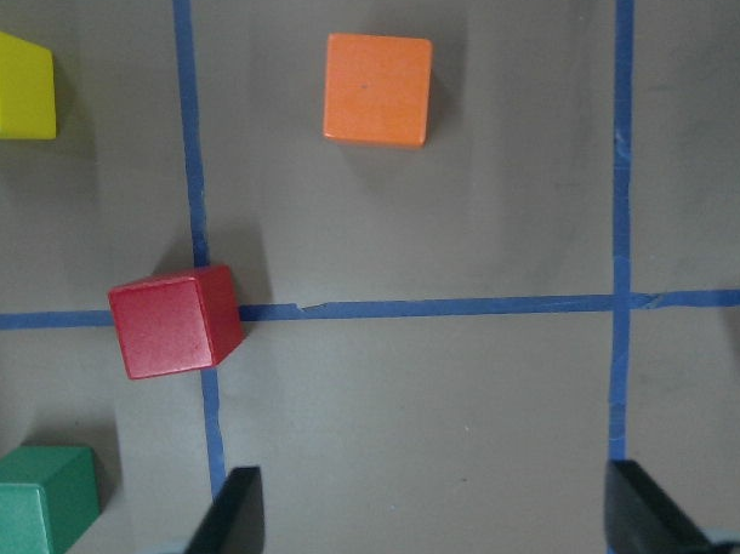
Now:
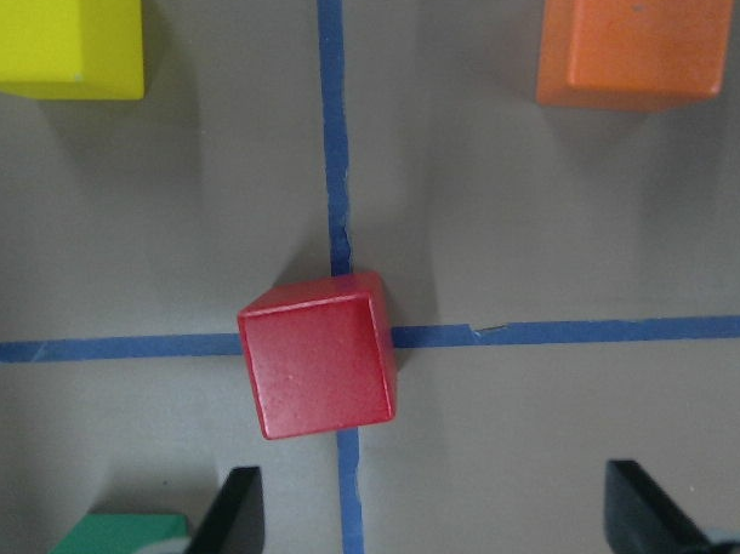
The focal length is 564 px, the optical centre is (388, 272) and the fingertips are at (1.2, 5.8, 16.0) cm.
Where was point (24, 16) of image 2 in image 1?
out of view
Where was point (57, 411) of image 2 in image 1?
out of view
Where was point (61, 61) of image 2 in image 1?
out of view
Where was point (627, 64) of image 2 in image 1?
[361, 124]
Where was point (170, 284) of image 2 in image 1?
[77, 273]
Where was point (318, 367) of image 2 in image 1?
[164, 328]
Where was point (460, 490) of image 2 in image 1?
[294, 428]
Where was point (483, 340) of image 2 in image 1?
[306, 315]
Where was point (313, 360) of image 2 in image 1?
[161, 323]
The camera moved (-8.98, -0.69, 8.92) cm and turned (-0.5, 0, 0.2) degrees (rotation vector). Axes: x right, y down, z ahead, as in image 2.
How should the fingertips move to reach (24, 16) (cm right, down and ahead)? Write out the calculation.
Same point in image 1: out of view, so can't triangulate
Depth by eye: about 18.4 cm
Right of the camera = (x - centre x) * depth / focal length = (24 - 388) * 18.4 / 564 = -11.9 cm
Down from the camera = (y - centre y) * depth / focal length = (16 - 272) * 18.4 / 564 = -8.4 cm
From the fingertips = (right, down, depth) - fingertips = (-11.9, -8.4, 18.4) - (1.2, 5.8, 16.0) = (-13.1, -14.2, 2.4) cm
Between the fingers? no
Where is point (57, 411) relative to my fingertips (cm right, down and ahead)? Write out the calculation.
Same point in image 1: out of view, so can't triangulate
Depth by eye: about 25.8 cm
Right of the camera = (x - centre x) * depth / focal length = (57 - 388) * 25.8 / 564 = -15.1 cm
Down from the camera = (y - centre y) * depth / focal length = (411 - 272) * 25.8 / 564 = 6.4 cm
From the fingertips = (right, down, depth) - fingertips = (-15.1, 6.4, 25.8) - (1.2, 5.8, 16.0) = (-16.3, 0.6, 9.8) cm
Between the fingers? no
